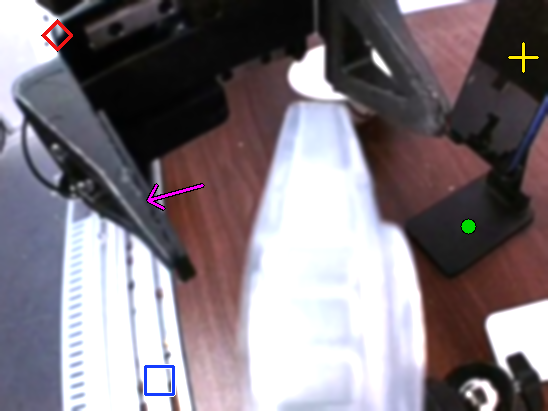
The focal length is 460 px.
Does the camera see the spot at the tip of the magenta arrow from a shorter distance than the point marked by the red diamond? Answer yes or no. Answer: Yes.
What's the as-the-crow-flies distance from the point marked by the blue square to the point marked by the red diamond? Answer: 30.8 cm.
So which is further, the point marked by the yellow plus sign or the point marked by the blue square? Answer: The point marked by the blue square.
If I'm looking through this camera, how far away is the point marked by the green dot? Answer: 38.7 cm.
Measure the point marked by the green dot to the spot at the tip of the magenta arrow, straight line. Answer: 34.0 cm.
